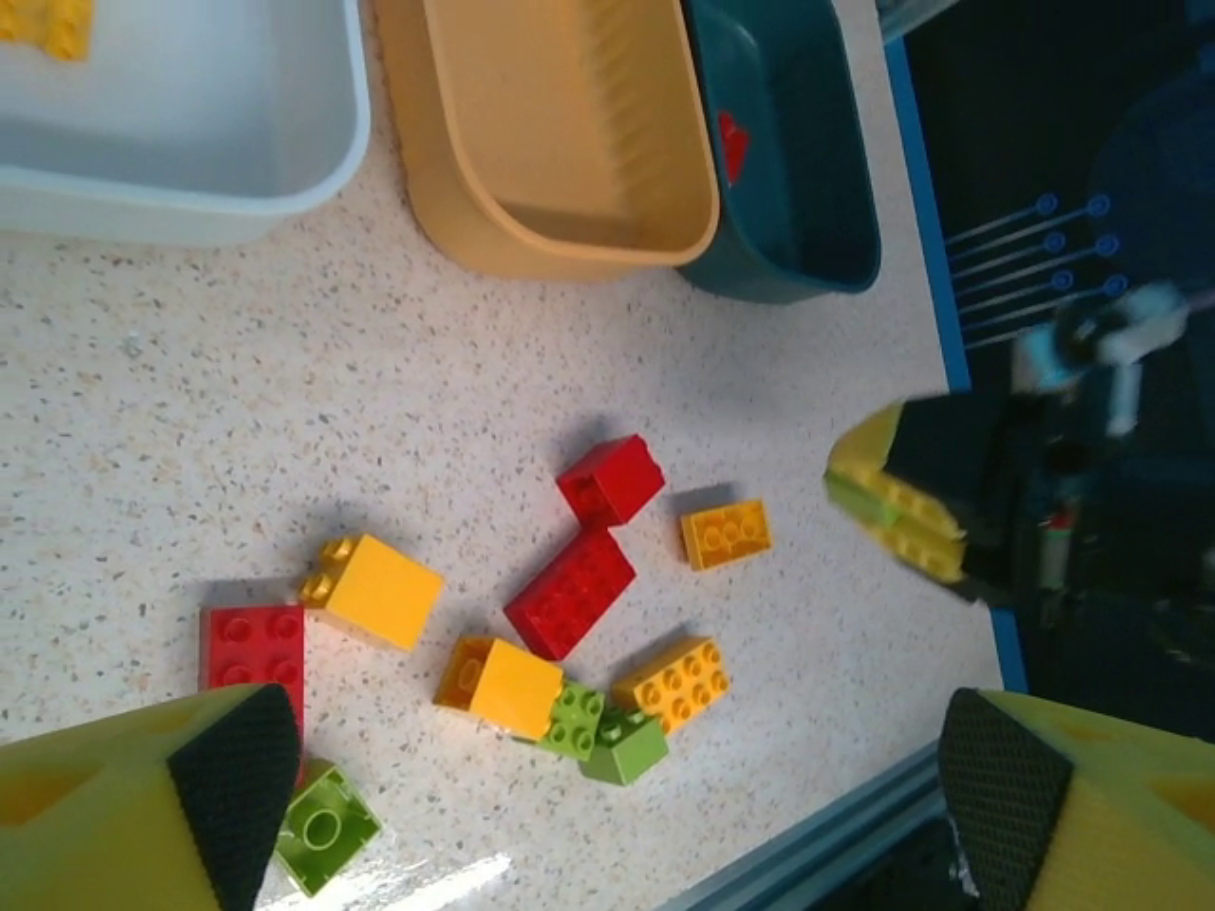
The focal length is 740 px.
width of the yellow brick at x=369, y=587? Tell me briefly.
=> 1.2 inches, roughly.
So how far is the green brick at x=331, y=824 from the yellow brick at x=369, y=587? Tell me briefly.
=> About 3.4 inches.
Need depth of the green brick at x=331, y=824 from the camera. Tell me briefly.
=> I'd say 10.4 inches.
Need to know how long the yellow brick at x=369, y=587 is before moving on. Tell me briefly.
=> around 1.8 inches
